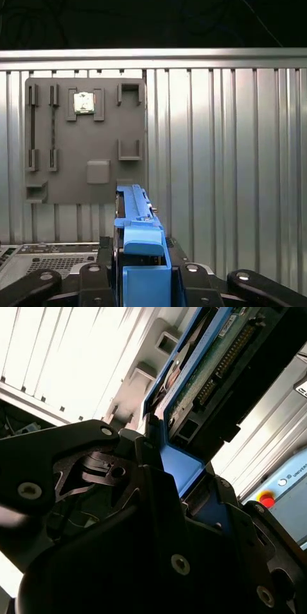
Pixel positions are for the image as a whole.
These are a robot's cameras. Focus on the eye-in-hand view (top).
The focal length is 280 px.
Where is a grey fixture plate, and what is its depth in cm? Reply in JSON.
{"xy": [86, 137], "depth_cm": 48.4}
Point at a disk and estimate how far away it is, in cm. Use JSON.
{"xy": [135, 222], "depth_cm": 13.8}
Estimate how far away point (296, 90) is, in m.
0.51
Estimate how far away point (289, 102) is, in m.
0.51
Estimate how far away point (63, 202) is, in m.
0.49
